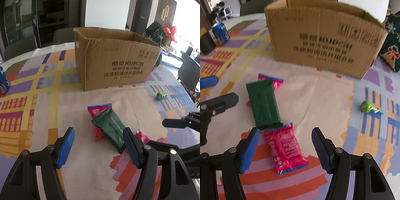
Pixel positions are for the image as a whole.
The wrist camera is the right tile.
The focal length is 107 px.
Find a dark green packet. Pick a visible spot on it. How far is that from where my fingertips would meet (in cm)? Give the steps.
Where the fingertips would meet: pixel (286, 129), depth ≈ 12.9 cm
Dark green packet: pixel (264, 104), depth ≈ 18.3 cm
Forward = object depth - fingertip depth = 18.3 - 12.9 = 5.4 cm
Right of the fingertips ≈ -3.8 cm
Down from the fingertips ≈ -3.0 cm
Straight-line distance = √(forward² + right² + down²) = √(5.4² + (-3.8)² + (-3.0)²) = 7.3 cm
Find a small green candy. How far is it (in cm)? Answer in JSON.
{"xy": [366, 106], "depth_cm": 16.4}
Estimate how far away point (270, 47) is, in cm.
30.9
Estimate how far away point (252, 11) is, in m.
0.644
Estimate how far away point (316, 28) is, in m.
0.148
